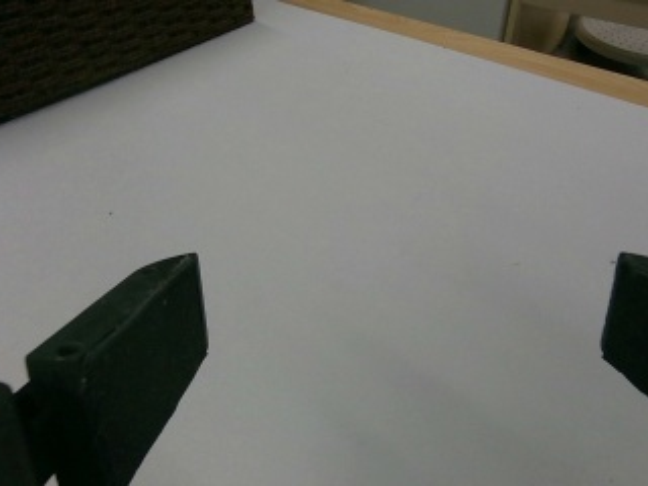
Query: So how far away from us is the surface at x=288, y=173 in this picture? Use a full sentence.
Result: From the lens, the surface at x=288, y=173 is about 31.1 centimeters away.
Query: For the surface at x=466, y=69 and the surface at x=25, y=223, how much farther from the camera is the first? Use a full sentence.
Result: The extra depth of the surface at x=466, y=69 over the surface at x=25, y=223 is 10.0 centimeters.
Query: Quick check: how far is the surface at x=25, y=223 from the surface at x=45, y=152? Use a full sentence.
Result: The Euclidean distance from the surface at x=25, y=223 to the surface at x=45, y=152 measures 8.3 centimeters.
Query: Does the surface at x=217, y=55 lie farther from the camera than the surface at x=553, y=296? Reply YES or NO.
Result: YES
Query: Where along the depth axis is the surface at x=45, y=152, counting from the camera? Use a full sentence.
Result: The surface at x=45, y=152 sits 35.5 centimeters from the camera.
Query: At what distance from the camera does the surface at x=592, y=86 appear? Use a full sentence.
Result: The surface at x=592, y=86 has a depth from the camera of 40.0 centimeters.
